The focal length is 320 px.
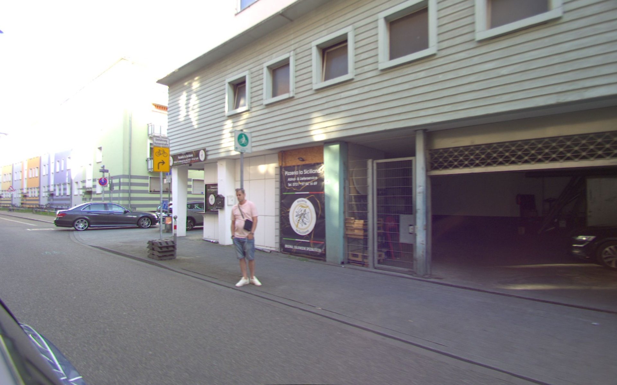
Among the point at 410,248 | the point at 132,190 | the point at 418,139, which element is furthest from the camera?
the point at 132,190

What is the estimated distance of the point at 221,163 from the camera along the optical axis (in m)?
11.2

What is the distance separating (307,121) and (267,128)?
152 cm

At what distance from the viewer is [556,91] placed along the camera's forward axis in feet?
16.1

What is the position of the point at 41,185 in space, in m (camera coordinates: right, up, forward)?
(-35.12, 0.73, 43.02)

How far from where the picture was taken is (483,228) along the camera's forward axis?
15.3 metres

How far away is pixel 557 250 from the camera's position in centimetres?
977

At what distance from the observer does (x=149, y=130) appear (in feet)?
85.7

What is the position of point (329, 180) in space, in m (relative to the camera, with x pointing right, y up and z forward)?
(0.65, 0.28, 8.09)

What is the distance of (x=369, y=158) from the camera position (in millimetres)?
7513

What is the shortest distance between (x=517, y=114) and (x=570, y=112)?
2.41 ft

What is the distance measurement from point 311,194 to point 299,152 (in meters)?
1.33

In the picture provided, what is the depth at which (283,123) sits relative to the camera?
29.0ft

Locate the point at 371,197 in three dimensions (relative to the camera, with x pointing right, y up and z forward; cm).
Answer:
(158, -14, 747)

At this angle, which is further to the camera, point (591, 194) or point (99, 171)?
point (99, 171)

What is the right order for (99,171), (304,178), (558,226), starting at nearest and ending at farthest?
(304,178), (558,226), (99,171)

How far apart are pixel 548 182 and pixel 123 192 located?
2730 centimetres

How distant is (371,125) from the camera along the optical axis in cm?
702

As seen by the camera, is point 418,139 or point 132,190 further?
point 132,190

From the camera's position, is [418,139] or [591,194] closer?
[418,139]

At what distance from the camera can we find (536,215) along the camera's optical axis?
557 inches

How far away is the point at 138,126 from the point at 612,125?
27904 mm

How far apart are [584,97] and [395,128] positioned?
3.00 metres
